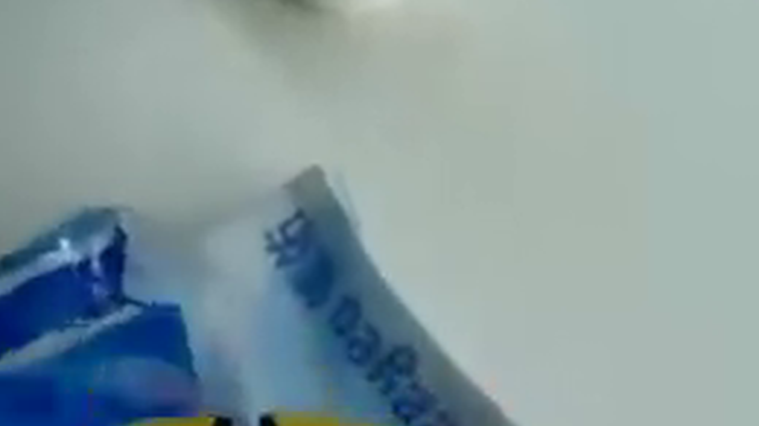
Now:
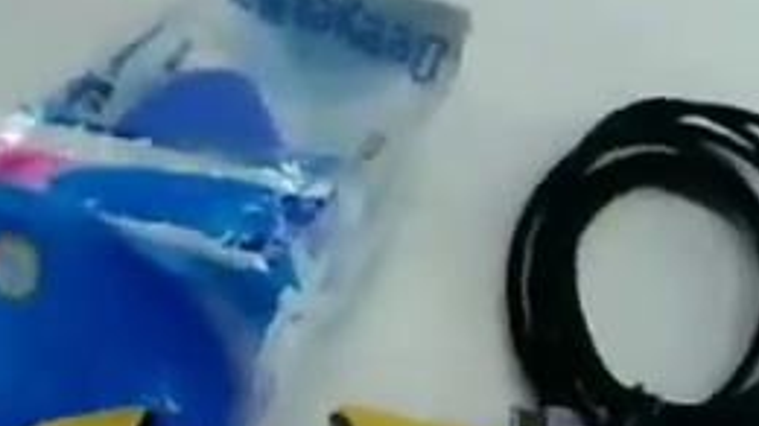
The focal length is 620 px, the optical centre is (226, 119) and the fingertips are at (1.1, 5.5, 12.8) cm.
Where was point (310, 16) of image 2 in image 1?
[350, 336]
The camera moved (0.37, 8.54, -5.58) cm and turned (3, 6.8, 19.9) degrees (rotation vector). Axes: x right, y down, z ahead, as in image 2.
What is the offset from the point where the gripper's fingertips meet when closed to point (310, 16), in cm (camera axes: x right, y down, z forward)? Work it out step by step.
In image 1: (350, 336)
Lens distortion: small
Without the rotation = (350, 336) rotated by (-3, -6.8, -19.9) degrees = (349, 324)
Parallax in y = 324 - 16 = 308 px
Pixels from centre = 324 - 119 = 205 px
Depth = (focal length * move down - pixels from centre * move ahead) / parallax = (620 * 8.54 - 205 * (-5.58)) / 308 = (5294.8 - (-1143.9)) / 308 = 6438.7 / 308 = 20.9 cm
Right of the camera = (x - centre x) * depth / focal length = (310 - 226) * 20.9 / 620 = 2.8 cm
Down from the camera = (y - centre y) * depth / focal length = (16 - 119) * 20.9 / 620 = -3.5 cm
Offset = (right, down, depth) - fingertips = (2.8, -3.5, 20.9) - (1.1, 5.5, 12.8) = (1.7, -9.0, 8.1) cm
Would closing now pinch that exact spot? no
